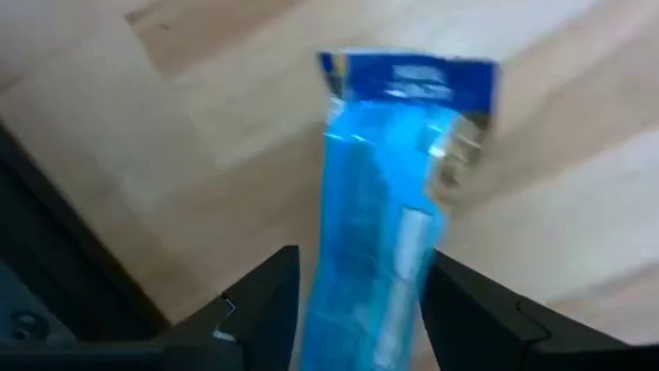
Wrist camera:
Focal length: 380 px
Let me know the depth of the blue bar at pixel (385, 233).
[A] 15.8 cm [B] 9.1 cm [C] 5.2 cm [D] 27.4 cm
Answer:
[B]
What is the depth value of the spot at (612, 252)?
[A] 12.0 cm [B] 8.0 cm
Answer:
[A]
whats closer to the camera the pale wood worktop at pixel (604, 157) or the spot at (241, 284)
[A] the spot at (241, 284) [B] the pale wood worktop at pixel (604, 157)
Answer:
[A]
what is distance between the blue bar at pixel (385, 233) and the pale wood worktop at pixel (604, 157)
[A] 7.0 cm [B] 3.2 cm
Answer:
[A]
